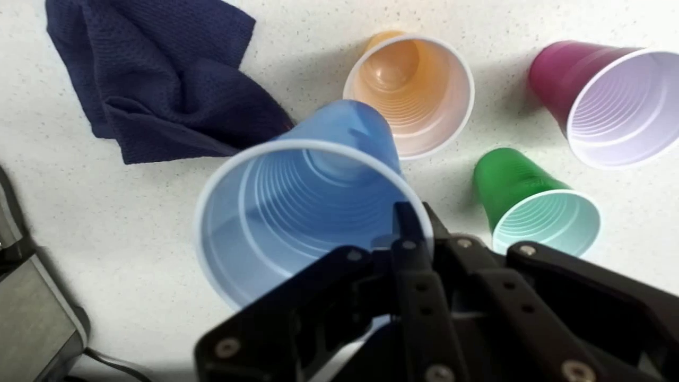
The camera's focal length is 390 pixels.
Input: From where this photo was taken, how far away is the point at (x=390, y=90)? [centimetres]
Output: Maybe 38 centimetres.
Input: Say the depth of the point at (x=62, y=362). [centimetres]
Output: It's about 53 centimetres away.
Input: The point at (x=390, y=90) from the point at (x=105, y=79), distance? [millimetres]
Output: Roughly 258 millimetres in a straight line.
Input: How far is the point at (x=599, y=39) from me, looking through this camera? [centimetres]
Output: About 36 centimetres from the camera.
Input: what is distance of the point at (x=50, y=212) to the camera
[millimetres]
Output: Close to 487 millimetres.
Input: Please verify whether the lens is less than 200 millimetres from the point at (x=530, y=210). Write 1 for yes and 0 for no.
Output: 0
